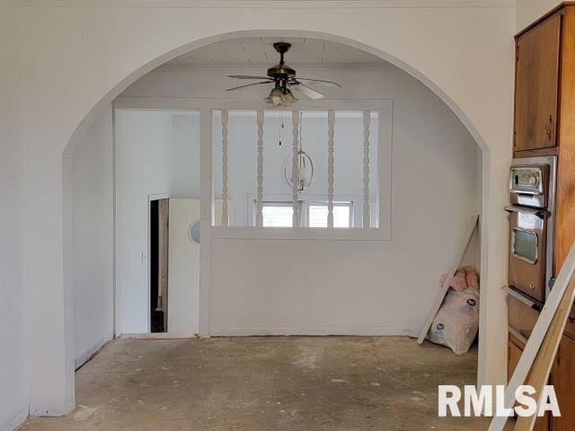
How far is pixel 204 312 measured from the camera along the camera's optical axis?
4520 mm

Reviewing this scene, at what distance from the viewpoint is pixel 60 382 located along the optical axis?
293 cm

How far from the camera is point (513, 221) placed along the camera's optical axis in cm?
274

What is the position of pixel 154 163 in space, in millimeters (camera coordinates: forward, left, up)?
(6031, 1577, 615)

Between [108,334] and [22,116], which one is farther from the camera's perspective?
[108,334]

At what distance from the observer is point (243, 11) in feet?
9.15

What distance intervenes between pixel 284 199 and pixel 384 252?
2.75m

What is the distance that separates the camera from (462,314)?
421 cm

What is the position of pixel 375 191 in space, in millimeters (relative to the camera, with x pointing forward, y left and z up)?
(6961, -1203, 327)

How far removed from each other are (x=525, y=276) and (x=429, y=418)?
3.31ft

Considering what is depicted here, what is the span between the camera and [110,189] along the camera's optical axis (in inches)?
172

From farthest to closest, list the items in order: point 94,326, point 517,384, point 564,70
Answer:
1. point 94,326
2. point 564,70
3. point 517,384

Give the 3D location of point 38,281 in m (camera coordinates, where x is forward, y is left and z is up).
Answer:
(2.89, 1.42, -0.38)

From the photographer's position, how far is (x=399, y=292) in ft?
14.8

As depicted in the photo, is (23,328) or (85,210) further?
(85,210)

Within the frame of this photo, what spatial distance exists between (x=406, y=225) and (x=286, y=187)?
2.78 metres

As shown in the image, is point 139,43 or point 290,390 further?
point 290,390

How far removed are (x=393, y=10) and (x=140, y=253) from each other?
12.3 feet

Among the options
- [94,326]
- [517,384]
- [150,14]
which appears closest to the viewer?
[517,384]

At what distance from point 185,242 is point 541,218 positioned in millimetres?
4805

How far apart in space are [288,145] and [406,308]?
3.20 metres

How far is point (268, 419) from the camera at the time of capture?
292 centimetres

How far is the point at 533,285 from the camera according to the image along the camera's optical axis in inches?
97.9
